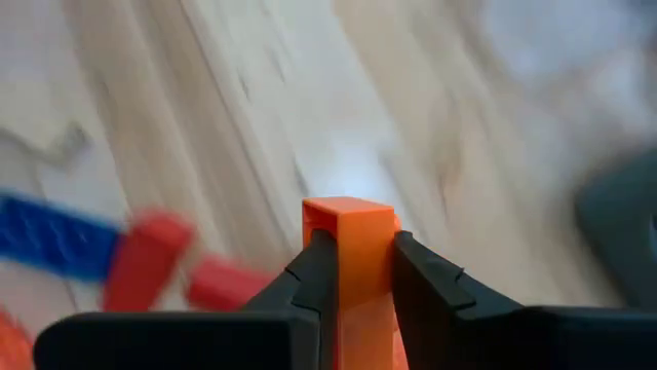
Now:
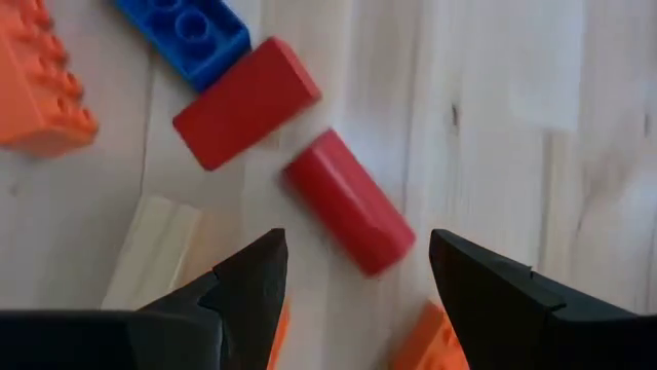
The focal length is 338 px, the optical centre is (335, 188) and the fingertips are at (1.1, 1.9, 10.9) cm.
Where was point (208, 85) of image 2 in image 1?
[107, 270]
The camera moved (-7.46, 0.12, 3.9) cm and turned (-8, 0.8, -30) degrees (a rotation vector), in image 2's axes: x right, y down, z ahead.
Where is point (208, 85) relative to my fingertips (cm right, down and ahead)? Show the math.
Same point in image 1: (107, 270)
Lens distortion: small
With the camera's turn undone = (107, 270) rotated by (8, -0.8, 30) degrees = (102, 98)
Disparity in x = 102 - 208 = -106 px
Pixels from centre = 102 - 335 = -233 px
Depth = (focal length · move right - pixels from centre · move ahead) / disparity = (338 · (-7.46) - (-233) · 3.9) / (-106) = (-2521.48 - (-908.7)) / (-106) = -1612.78 / (-106) = 15.2 cm
Right of the camera = (x - centre x) · depth / focal length = (208 - 335) · 15.2 / 338 = -5.7 cm
Down from the camera = (y - centre y) · depth / focal length = (85 - 188) · 15.2 / 338 = -4.6 cm
Offset = (right, down, depth) - fingertips = (-5.7, -4.6, 15.2) - (1.1, 1.9, 10.9) = (-6.8, -6.5, 4.3) cm
If I closed now, would that point be between the fingertips? no
